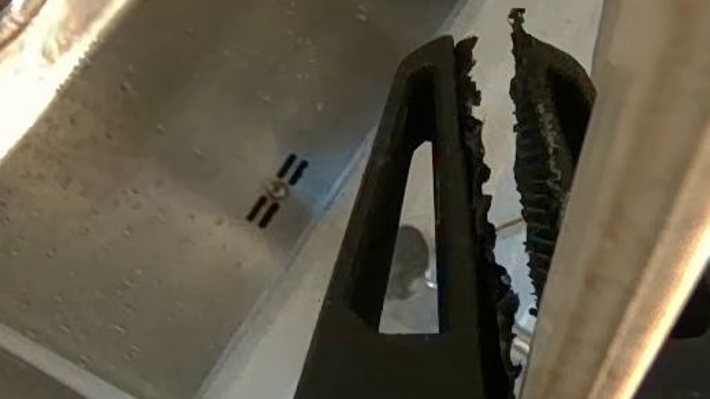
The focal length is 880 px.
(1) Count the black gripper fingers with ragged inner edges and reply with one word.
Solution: Two
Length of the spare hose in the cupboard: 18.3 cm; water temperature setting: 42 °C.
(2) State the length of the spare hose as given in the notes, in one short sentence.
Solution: The spare hose is 18.3 cm long.
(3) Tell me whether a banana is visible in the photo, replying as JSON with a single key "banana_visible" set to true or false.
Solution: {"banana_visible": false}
(4) What distance is the steel sink at (121, 174) from the camera at? Roughly is fine.
Solution: Roughly 554mm
(5) What's the distance to the spot at (36, 207) from the camera position? Roughly is fine.
Solution: Roughly 552mm
(6) What distance is the spot at (103, 198) from the camera at? Roughly is fine.
Solution: Roughly 550mm
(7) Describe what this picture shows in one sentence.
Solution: Black gripper fingers with worn, ragged inner edges are seen close up over a shiny metal surface dotted with droplets, with a blurry metallic bar on the right.
